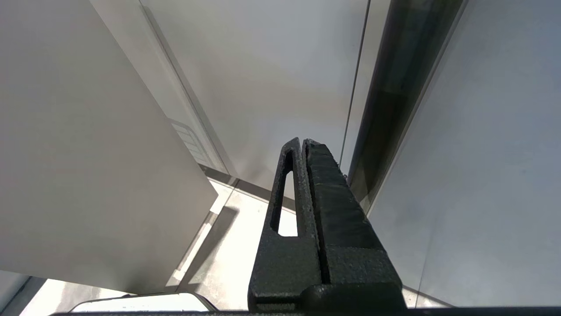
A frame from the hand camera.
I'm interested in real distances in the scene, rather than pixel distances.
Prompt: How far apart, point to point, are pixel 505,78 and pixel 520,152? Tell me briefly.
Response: 80 mm

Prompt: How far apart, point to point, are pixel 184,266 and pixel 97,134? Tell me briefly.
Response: 533 mm

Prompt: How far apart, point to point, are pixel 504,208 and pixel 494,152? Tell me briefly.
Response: 95 mm

